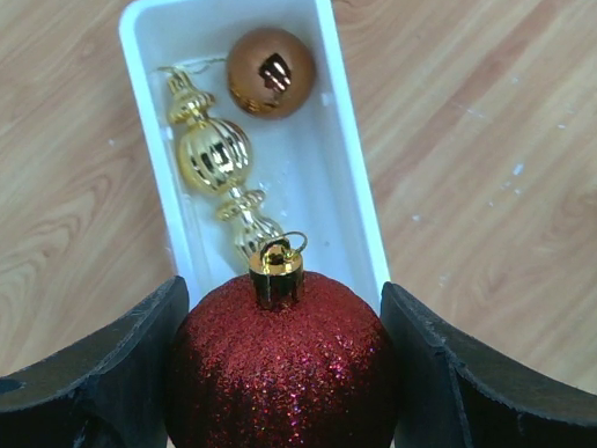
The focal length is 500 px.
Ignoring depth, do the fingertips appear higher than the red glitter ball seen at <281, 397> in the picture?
Yes.
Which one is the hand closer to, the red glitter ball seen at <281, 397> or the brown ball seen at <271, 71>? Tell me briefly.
Pretty sure it's the red glitter ball.
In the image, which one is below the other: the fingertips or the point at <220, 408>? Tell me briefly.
In the image, the point at <220, 408> is below the fingertips.
